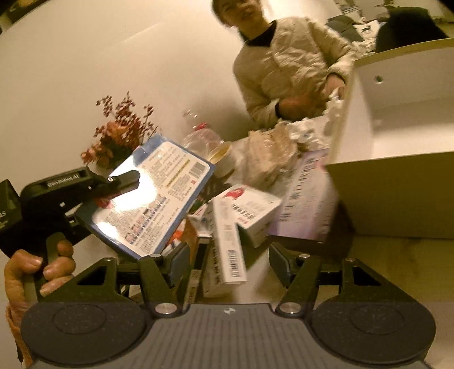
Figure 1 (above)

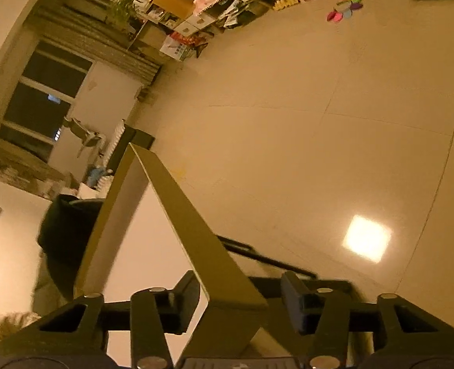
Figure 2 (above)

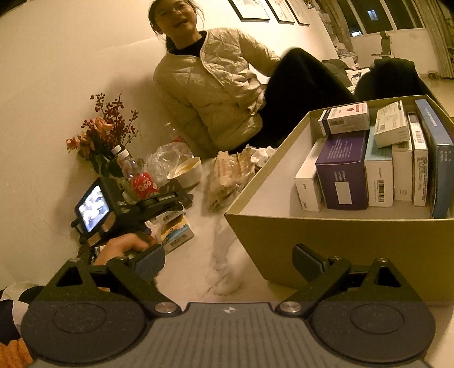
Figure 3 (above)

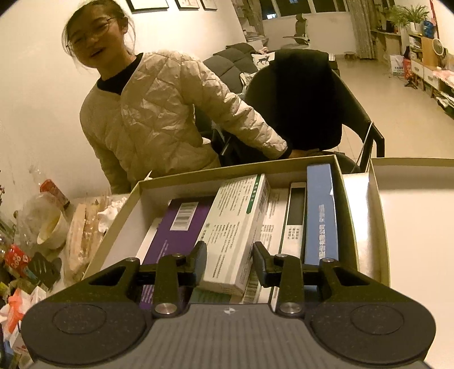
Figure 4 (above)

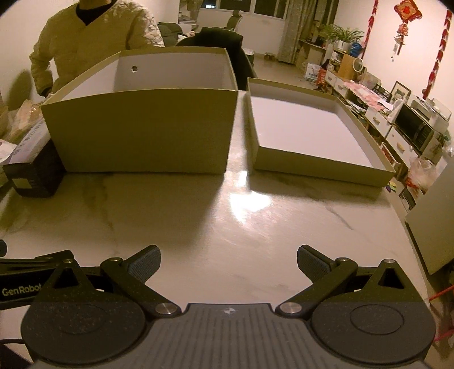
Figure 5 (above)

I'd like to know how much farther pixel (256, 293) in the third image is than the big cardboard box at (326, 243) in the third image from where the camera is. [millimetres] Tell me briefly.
100 millimeters behind.
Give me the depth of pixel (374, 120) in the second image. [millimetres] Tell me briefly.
Pixel (374, 120) in the second image sits about 963 millimeters away.
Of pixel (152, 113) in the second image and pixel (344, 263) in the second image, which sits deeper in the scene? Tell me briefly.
My answer is pixel (152, 113) in the second image.
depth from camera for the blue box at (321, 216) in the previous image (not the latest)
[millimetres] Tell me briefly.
148 millimeters from the camera.
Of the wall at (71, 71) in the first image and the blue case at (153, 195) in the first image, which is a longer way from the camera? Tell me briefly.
It would be the wall.
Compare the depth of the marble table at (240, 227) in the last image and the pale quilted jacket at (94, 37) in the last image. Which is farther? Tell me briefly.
The pale quilted jacket is the more distant one.
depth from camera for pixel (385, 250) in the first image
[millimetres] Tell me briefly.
Close to 180 millimeters.
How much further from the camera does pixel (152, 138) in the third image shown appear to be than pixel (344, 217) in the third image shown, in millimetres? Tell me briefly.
That's about 559 millimeters.
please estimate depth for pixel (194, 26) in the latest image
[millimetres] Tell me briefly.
About 2952 millimeters from the camera.
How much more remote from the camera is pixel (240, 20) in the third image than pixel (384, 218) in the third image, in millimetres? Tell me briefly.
I'd say 960 millimeters.
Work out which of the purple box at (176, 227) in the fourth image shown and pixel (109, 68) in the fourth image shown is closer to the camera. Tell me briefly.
The closer one is the purple box at (176, 227) in the fourth image shown.
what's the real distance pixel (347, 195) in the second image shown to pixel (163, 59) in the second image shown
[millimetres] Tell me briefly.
Close to 4113 millimeters.
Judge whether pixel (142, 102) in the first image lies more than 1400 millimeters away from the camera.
no
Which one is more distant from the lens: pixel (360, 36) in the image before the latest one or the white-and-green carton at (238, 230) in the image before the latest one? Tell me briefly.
Pixel (360, 36) in the image before the latest one, it's more distant.
